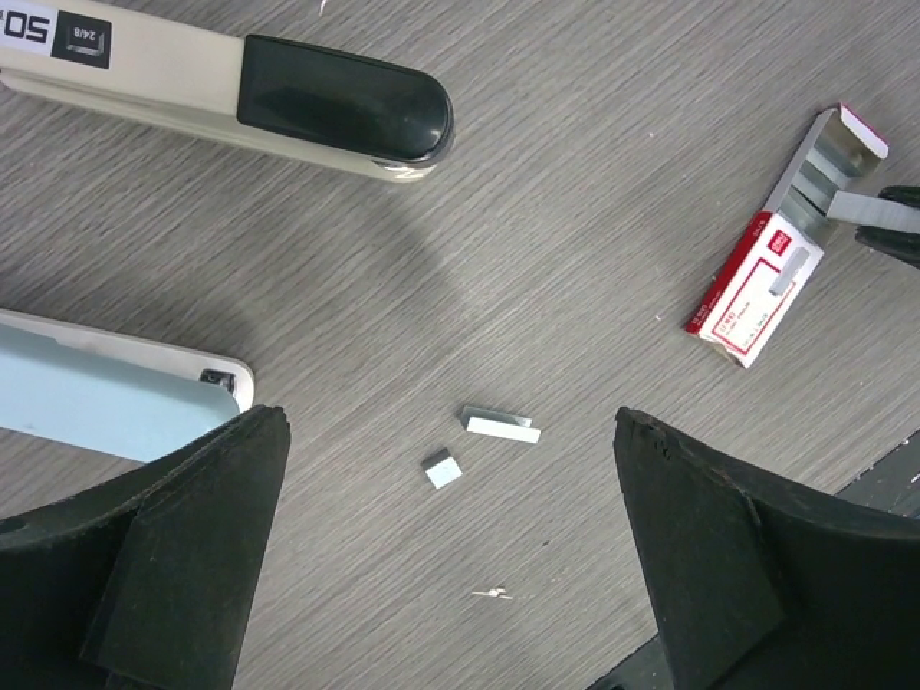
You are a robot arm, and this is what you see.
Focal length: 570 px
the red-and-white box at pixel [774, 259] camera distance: 0.27 m
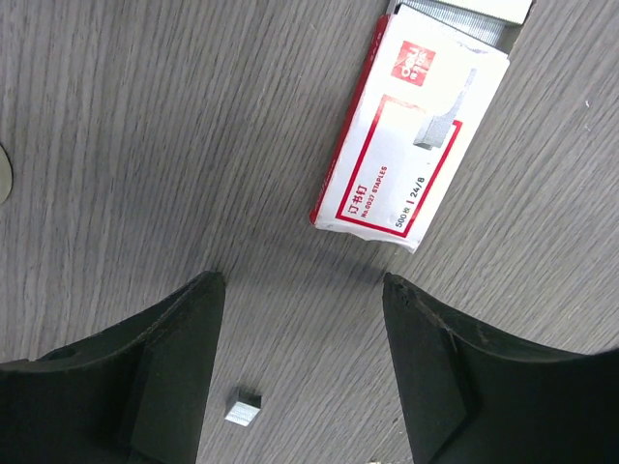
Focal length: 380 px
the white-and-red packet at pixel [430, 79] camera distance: 0.11 m
